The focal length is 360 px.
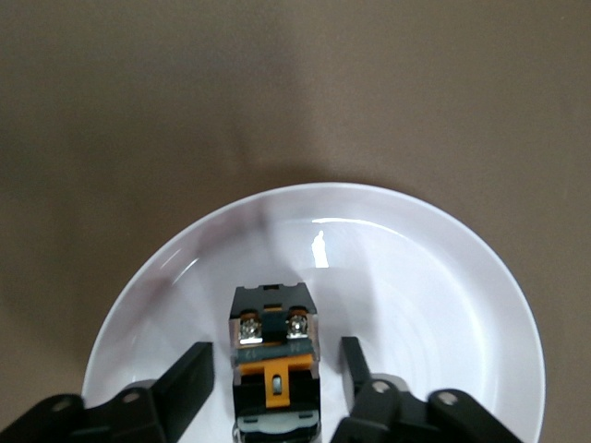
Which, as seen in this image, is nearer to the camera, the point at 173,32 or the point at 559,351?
the point at 173,32

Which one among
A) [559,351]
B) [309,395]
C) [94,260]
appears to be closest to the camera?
[309,395]

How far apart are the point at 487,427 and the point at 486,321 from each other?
2.74 inches

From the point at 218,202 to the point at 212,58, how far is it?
5.5 cm

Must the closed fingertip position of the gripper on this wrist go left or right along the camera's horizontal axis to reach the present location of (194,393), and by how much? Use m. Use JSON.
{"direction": "left", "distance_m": 0.028}

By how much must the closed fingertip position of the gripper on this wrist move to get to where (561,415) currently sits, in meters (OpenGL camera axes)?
(0.139, -0.034, -0.009)

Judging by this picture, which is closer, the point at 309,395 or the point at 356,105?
the point at 309,395

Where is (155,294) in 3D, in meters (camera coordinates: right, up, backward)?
(-0.054, -0.027, -0.135)

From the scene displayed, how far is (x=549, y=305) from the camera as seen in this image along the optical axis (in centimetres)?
16.5

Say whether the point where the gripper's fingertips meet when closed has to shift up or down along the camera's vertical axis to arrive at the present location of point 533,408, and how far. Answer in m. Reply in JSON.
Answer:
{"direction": "down", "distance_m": 0.019}

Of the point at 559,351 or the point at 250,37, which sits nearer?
the point at 250,37

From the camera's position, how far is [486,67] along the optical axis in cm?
14.7

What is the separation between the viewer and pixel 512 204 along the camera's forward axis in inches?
6.15

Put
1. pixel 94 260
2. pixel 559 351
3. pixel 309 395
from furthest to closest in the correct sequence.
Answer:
pixel 559 351
pixel 94 260
pixel 309 395

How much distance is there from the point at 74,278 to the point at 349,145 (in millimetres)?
121

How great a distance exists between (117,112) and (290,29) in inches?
2.87

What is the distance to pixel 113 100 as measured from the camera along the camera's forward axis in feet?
0.435

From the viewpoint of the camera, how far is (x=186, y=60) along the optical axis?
0.134 meters

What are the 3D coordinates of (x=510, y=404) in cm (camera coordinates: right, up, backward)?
(9.4, -8.0, -15.6)

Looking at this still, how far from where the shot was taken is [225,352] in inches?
5.66

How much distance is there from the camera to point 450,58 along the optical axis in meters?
0.145

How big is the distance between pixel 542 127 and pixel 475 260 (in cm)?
6.7

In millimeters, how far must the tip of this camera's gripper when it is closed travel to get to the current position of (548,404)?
136

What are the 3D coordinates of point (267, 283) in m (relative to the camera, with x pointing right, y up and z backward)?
(-0.012, -0.024, -0.142)

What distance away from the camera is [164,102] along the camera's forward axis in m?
0.135

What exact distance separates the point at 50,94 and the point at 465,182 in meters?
0.167

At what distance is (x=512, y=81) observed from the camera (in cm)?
14.9
